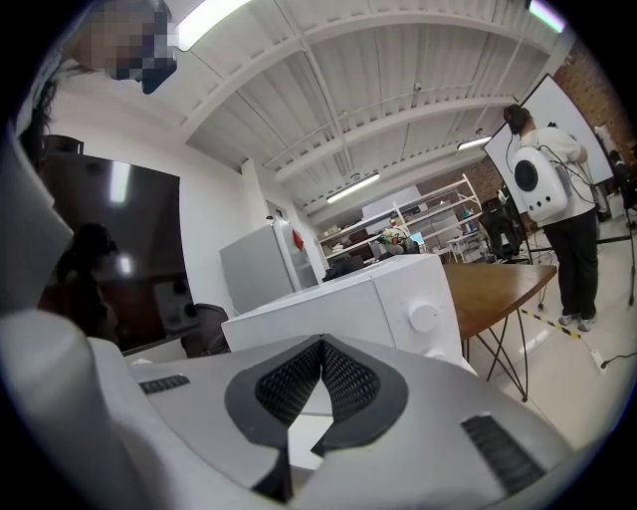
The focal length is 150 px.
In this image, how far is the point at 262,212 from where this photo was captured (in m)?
1.66

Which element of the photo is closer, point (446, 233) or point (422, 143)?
point (422, 143)

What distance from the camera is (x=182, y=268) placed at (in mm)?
463

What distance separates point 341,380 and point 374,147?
10.923 feet

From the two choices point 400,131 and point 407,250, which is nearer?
point 407,250

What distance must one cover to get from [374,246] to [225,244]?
252.9 cm

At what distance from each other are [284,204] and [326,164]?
3.879 feet

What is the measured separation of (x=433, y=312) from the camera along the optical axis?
155 mm

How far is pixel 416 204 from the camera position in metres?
3.10

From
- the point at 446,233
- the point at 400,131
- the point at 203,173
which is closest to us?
the point at 203,173

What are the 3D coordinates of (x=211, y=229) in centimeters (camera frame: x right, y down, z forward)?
(-93.8, -23.3, 111.5)

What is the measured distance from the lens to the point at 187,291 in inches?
17.85

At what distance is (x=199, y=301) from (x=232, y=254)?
0.40 meters

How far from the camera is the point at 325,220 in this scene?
400.9 cm

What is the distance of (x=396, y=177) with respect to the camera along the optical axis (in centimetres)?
338.7

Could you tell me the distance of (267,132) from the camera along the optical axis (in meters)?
1.52

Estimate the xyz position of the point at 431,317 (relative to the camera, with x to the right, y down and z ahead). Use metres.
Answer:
(0.138, 0.076, 0.156)

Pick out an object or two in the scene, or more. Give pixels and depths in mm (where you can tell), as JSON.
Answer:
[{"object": "microwave", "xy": [348, 309], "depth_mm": 210}, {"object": "person", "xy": [575, 261]}]
